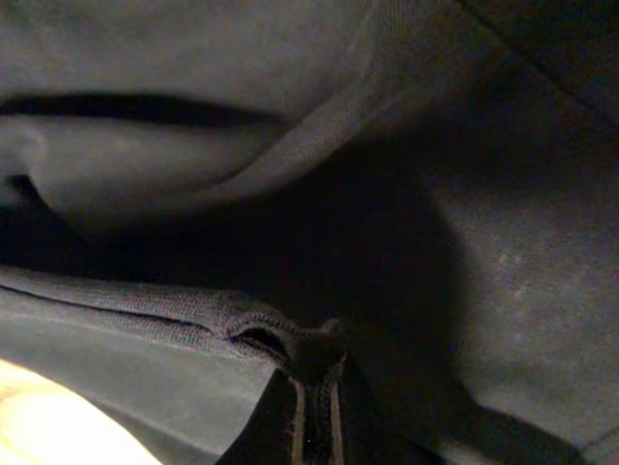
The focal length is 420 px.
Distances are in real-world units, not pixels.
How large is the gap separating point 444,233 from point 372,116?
0.141 ft

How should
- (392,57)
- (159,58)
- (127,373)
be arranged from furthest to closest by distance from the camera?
(127,373) → (159,58) → (392,57)

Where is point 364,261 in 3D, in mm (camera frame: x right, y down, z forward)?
(19, 10, 143)

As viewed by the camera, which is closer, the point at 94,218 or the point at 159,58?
the point at 159,58

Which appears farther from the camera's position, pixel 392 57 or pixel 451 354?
pixel 451 354

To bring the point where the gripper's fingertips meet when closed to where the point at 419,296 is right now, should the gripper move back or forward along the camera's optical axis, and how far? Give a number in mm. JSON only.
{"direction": "forward", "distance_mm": 46}

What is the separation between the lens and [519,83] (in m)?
0.113

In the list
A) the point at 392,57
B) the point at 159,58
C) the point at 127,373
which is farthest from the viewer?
the point at 127,373

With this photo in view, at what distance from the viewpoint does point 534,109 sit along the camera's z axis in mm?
114

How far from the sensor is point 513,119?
117mm

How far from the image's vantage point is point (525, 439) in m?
0.145

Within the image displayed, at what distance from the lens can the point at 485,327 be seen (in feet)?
0.453

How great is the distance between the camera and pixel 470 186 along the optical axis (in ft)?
0.413

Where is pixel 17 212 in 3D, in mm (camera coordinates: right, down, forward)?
(-121, -8, 175)

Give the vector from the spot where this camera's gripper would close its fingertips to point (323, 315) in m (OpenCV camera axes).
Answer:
(0.003, -0.004, 0.057)

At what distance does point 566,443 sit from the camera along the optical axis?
0.142 meters

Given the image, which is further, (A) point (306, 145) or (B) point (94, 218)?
(B) point (94, 218)

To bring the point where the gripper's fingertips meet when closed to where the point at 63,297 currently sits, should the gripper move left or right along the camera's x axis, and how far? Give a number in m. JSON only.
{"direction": "left", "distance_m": 0.085}

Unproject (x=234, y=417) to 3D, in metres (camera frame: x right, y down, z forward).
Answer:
(-0.027, 0.067, 0.153)

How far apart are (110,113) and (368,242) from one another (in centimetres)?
10.1

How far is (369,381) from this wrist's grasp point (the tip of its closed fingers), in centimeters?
6.0

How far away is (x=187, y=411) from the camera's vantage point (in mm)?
158

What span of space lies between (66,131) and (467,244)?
0.463 feet

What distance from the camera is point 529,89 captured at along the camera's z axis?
113 mm

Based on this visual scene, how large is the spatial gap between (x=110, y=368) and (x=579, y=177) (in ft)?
0.568

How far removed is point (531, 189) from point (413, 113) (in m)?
0.042

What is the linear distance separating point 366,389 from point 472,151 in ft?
0.264
